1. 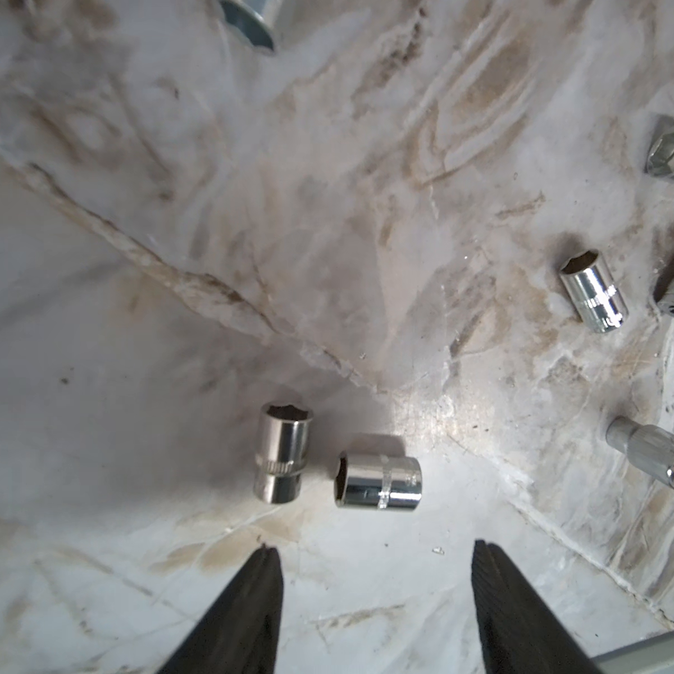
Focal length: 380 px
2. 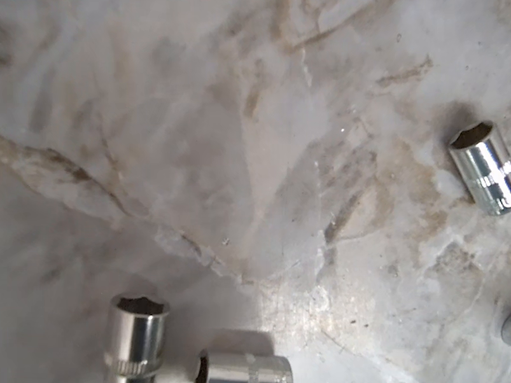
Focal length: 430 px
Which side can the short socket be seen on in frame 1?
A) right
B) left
A)
